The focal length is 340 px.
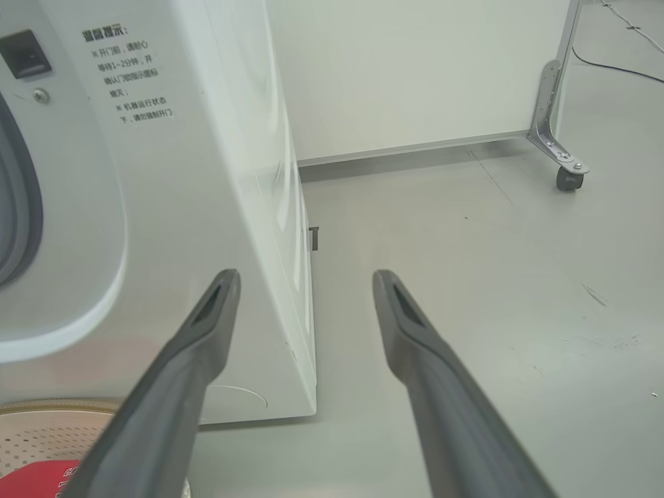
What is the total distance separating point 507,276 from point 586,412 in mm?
223

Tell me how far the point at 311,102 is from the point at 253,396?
23.15 inches

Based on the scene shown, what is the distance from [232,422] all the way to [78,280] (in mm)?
283

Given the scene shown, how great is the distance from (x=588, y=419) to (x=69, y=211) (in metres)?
0.556

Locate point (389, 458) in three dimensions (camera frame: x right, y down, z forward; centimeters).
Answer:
(6.4, 23.8, 39.5)

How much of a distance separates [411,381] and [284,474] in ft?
1.272

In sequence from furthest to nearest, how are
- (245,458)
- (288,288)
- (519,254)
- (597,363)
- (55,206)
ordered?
(519,254)
(597,363)
(245,458)
(288,288)
(55,206)

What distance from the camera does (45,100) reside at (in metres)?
0.158

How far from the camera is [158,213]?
194mm

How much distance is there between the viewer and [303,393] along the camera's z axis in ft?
1.198

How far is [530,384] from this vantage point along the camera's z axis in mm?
450

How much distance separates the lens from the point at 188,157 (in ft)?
0.567

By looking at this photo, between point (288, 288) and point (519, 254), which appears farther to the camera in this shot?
point (519, 254)

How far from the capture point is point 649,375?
44.7cm

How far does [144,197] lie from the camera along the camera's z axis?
18.6 centimetres

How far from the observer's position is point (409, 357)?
0.080 metres

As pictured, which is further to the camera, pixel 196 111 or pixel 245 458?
pixel 245 458

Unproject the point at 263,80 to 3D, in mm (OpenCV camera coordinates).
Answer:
(-67, -165, 326)

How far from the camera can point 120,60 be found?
139 millimetres

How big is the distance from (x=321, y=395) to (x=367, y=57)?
60.4 centimetres

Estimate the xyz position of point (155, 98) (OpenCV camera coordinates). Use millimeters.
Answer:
(-84, -72, 151)

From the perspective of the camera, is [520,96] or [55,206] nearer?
[55,206]

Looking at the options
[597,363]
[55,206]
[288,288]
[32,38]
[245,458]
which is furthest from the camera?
[597,363]
